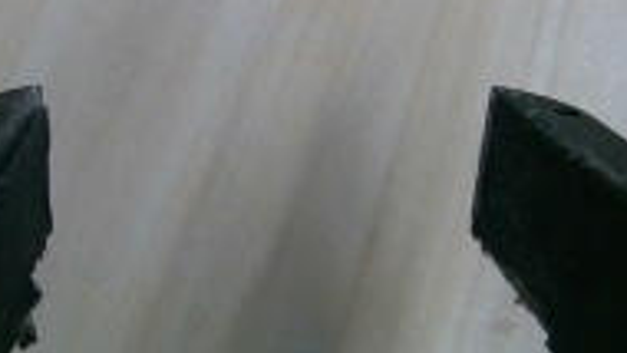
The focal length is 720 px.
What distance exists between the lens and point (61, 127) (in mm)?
148

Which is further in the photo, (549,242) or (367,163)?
(367,163)

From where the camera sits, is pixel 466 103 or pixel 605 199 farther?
pixel 466 103

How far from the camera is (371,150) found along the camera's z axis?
0.154 meters

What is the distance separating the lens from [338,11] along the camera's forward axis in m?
0.157

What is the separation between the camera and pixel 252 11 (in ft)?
0.509

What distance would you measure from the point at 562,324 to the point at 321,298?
2.56 inches

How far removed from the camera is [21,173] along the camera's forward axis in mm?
83

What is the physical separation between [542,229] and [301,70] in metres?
0.075

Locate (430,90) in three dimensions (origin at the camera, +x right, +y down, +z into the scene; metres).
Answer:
(0.024, -0.019, 0.157)

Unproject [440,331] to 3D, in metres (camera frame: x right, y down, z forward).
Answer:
(0.024, 0.030, 0.151)

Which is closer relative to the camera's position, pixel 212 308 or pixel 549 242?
pixel 549 242

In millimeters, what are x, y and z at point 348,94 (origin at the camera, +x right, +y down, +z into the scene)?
(7, -18, 155)

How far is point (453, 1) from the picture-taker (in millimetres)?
160

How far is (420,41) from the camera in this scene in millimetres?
158

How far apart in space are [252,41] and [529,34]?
6.0 centimetres

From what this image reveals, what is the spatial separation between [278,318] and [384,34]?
64 mm

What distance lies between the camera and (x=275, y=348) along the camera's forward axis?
5.78 inches

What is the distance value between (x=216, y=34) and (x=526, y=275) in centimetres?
8.6

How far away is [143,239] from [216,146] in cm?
2.4

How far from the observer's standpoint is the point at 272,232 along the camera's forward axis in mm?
150
